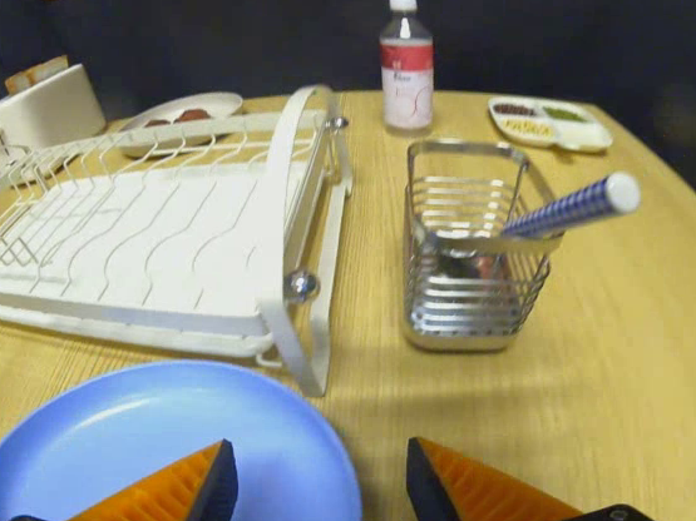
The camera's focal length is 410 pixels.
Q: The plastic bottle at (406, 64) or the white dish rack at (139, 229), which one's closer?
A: the white dish rack
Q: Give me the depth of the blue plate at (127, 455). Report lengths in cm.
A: approximately 16.3 centimetres
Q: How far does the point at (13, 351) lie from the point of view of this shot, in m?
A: approximately 0.231 metres
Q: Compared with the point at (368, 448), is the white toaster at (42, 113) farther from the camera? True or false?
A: true
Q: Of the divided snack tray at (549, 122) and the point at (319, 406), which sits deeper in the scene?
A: the divided snack tray at (549, 122)
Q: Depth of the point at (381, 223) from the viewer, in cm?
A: approximately 32.9 centimetres
